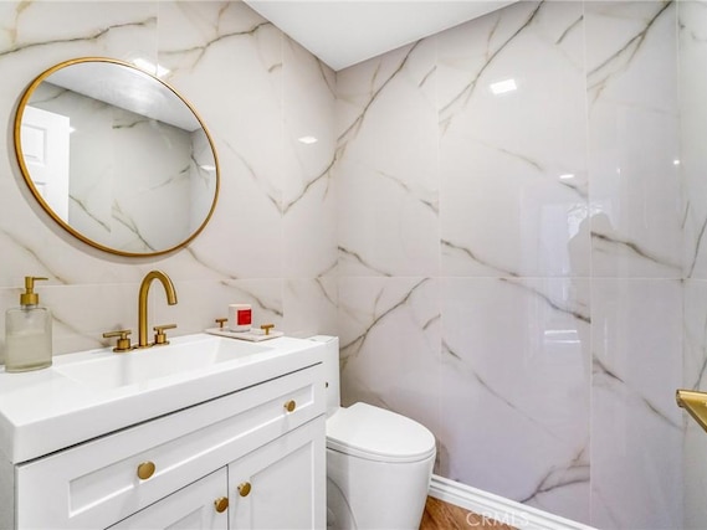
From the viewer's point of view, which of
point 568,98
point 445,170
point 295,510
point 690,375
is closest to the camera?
point 295,510

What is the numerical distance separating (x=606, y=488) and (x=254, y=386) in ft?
4.73

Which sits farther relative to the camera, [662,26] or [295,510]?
[662,26]

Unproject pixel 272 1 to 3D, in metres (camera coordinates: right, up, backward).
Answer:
(-0.36, 1.15, -1.54)

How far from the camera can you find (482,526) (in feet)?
5.03

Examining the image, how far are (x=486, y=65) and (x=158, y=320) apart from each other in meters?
1.74

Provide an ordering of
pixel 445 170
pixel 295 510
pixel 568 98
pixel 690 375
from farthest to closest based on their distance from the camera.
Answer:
pixel 445 170
pixel 568 98
pixel 690 375
pixel 295 510

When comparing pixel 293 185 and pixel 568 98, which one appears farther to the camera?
pixel 293 185

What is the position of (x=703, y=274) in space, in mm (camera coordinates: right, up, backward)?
(1034, -29, -1062)

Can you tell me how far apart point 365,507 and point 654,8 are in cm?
210

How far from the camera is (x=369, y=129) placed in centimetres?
195

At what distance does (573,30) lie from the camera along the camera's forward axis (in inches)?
56.9

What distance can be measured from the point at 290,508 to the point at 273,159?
4.55 feet

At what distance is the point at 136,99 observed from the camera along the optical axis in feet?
3.89

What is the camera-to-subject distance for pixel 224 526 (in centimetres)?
83

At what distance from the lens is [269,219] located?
64.9 inches

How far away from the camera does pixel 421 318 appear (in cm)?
178

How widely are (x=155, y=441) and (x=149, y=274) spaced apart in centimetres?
57

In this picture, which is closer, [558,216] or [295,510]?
[295,510]

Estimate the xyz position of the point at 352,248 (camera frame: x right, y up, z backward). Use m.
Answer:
(-0.01, 0.09, -2.01)

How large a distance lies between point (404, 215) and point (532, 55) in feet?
2.85

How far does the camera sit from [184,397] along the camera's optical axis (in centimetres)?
74

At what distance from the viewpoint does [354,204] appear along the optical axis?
1996 mm
